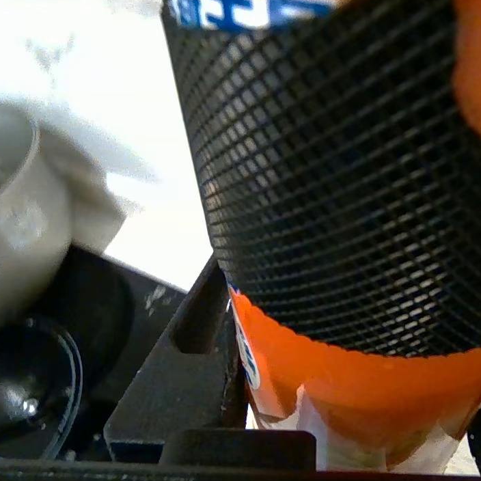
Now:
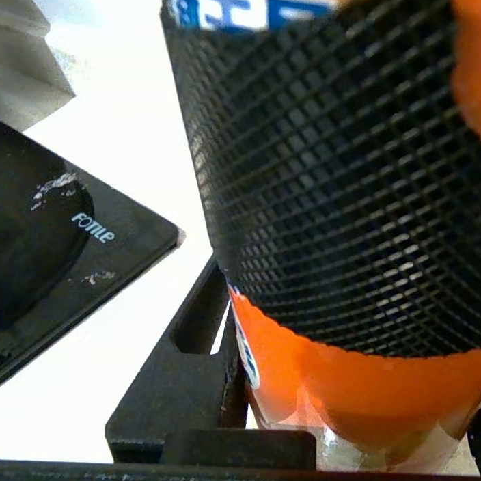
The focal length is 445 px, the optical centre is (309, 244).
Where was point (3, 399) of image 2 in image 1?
hidden
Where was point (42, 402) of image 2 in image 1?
hidden
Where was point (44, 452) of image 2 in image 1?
hidden
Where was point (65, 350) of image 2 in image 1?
hidden
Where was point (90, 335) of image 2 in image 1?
hidden
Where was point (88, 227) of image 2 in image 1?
hidden
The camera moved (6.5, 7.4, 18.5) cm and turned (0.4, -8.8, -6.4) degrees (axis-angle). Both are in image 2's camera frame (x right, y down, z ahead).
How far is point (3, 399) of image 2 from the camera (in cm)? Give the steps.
In image 1: hidden, so can't triangulate
Depth by eye ≈ 15.5 cm
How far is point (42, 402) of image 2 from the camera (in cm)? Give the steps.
In image 1: hidden, so can't triangulate
Depth by eye ≈ 15.2 cm
